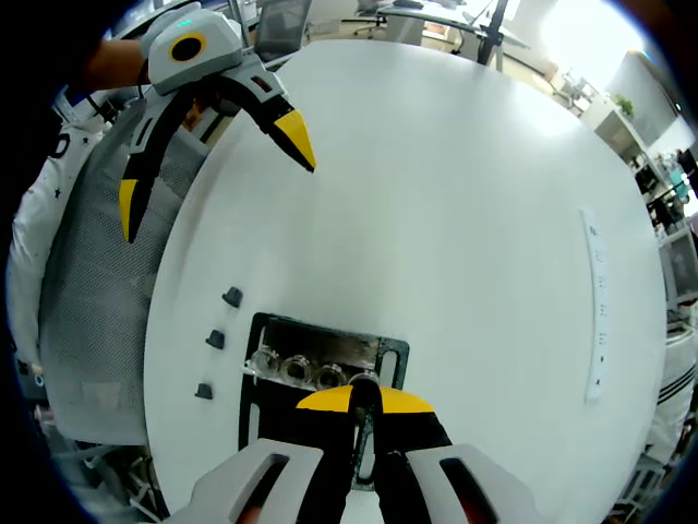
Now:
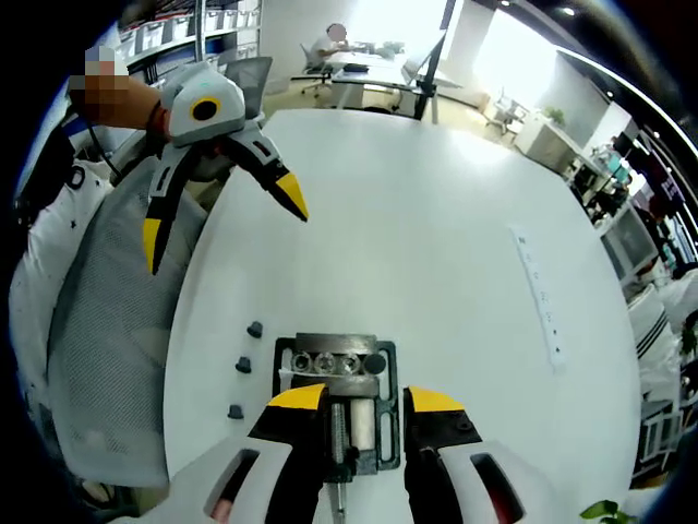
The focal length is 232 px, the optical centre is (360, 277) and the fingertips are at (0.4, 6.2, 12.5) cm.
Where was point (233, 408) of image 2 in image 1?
[202, 387]
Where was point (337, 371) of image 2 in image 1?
[312, 383]
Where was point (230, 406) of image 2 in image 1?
[199, 385]
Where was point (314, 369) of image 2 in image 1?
[280, 374]
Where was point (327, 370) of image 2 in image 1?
[297, 378]
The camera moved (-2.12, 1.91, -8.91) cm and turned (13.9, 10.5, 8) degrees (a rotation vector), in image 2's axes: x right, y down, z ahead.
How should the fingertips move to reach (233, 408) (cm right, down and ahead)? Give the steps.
Same point in image 1: (202, 387)
Lens distortion: too large to triangulate
Depth by eye ≈ 19.3 cm
Right of the camera ≈ -13.6 cm
Down from the camera ≈ 14.0 cm
Offset = (right, down, depth) − fingertips = (-13.6, 14.0, 19.3) − (0.4, 6.2, 12.5) = (-14.0, 7.8, 6.8) cm
Between the fingers? no
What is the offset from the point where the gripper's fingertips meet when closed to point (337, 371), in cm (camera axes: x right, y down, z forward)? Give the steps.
Same point in image 1: (312, 383)
Lens distortion: small
Without the rotation = (312, 383) rotated by (-13.9, -10.5, -8) degrees = (276, 481)
Disparity in y = 481 − 371 = 110 px
Pixels from centre = 481 − 277 = 204 px
Depth = (focal length × move down − pixels from centre × move ahead) ÷ disparity = (232 × 1.91 − 204 × (-8.91)) ÷ 110 = (443.12 − (-1817.64)) ÷ 110 = 2260.76 ÷ 110 = 20.6 cm
Right of the camera ≈ -2.1 cm
Down from the camera ≈ 8.8 cm
Offset = (right, down, depth) − fingertips = (-2.1, 8.8, 20.6) − (0.4, 6.2, 12.5) = (-2.5, 2.6, 8.1) cm
Between the fingers? no
